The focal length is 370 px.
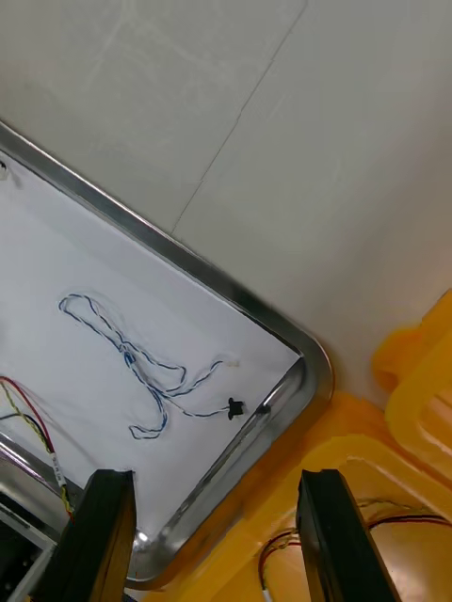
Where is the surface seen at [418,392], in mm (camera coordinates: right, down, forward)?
(96, 44, 176)

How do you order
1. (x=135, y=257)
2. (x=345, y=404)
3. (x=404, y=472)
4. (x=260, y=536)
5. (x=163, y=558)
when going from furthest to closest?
(x=163, y=558), (x=135, y=257), (x=345, y=404), (x=260, y=536), (x=404, y=472)

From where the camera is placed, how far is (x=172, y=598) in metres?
0.244

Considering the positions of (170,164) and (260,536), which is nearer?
(260,536)

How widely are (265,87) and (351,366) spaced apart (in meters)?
0.184

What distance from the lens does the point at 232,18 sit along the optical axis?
21.3cm

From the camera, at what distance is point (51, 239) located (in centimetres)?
26.2

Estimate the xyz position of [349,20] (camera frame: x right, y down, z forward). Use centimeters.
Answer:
(7.3, -15.5, 20.3)

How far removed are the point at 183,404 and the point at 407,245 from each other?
0.186 m

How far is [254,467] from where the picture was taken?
242 mm

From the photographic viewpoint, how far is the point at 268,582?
297 mm

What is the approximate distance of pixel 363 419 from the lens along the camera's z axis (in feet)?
0.706

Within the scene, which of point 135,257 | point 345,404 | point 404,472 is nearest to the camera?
point 404,472

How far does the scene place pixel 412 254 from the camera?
0.740 ft

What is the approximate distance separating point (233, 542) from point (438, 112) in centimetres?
27.4

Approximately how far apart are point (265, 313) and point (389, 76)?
0.499 feet

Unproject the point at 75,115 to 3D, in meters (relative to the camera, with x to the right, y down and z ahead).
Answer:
(-0.093, -0.122, 0.242)

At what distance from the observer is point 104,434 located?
0.963 feet

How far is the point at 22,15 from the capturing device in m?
0.234

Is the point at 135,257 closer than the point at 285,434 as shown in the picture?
No

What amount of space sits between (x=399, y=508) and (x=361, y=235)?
0.195 meters

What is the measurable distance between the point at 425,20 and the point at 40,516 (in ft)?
1.462

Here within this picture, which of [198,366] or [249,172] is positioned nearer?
[249,172]
